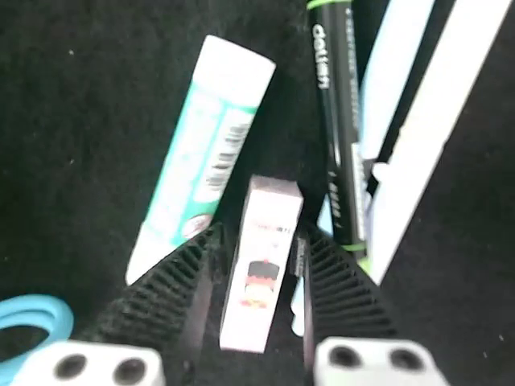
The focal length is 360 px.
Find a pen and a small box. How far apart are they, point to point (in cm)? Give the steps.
Pen: at (331, 26), depth ≈ 9.5 cm
Small box: at (274, 200), depth ≈ 10.8 cm
Gap across the image ≈ 4.8 cm
Depth gap = 10.8 − 9.5 = 1.3 cm
Distance = √(gap across the image² + depth gap²) = √(4.8² + 1.3²) = 5.0 cm
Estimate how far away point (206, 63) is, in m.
0.10
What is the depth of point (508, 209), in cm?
12.1
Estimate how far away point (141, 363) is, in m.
0.07
